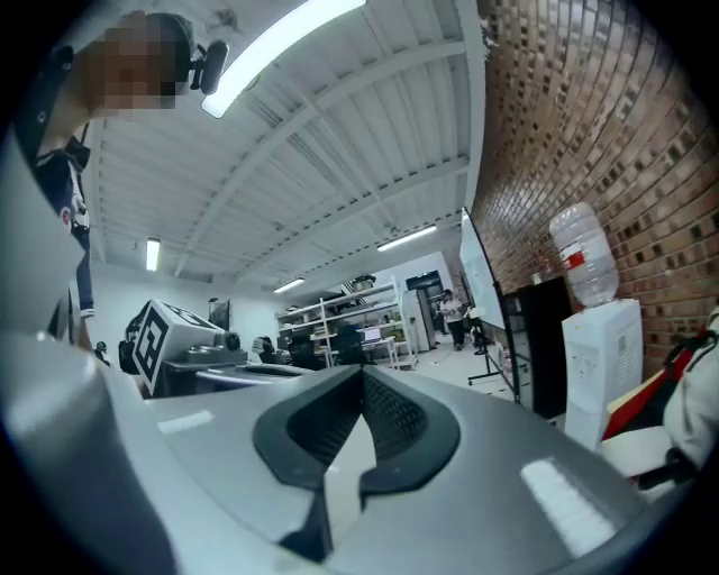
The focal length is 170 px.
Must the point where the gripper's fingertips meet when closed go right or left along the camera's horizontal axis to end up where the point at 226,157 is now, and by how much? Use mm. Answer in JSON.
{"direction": "left", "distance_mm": 1333}

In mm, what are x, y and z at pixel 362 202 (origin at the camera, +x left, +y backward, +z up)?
(12, -2279, 1129)

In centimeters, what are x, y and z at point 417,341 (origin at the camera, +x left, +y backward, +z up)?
(-119.5, -355.1, -131.8)

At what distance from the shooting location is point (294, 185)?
5.863ft

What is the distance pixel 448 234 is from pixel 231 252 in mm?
4256

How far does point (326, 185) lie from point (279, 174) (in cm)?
57.7

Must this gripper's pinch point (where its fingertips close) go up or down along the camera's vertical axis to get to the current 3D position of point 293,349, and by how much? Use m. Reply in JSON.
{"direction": "down", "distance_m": 0.981}

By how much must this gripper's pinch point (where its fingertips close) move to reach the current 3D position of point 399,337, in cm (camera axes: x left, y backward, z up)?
(-62.3, -267.9, -88.6)

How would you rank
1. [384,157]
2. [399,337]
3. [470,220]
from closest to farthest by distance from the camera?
1. [470,220]
2. [384,157]
3. [399,337]

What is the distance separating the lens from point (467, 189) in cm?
211.1

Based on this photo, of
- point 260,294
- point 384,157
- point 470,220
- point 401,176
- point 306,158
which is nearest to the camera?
point 470,220

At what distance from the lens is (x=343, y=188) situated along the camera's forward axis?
6.607ft

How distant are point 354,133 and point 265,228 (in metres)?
1.792

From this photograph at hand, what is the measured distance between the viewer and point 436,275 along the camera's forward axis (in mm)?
3760

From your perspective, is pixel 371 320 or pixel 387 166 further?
pixel 371 320

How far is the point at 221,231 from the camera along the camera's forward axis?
2008 millimetres

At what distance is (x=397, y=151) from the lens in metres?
1.659

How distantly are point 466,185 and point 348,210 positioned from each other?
1.813m

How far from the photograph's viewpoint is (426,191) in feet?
7.837

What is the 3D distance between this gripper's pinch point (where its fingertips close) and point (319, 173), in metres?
2.135

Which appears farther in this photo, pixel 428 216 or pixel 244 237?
pixel 428 216

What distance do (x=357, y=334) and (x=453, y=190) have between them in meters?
2.781

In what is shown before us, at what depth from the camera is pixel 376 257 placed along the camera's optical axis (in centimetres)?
370.3

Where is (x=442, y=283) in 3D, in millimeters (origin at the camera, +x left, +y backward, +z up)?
(-1808, -3698, -27)

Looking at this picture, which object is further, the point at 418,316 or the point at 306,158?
the point at 418,316

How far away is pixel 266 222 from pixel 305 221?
562 mm

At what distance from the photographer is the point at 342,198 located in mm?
2174
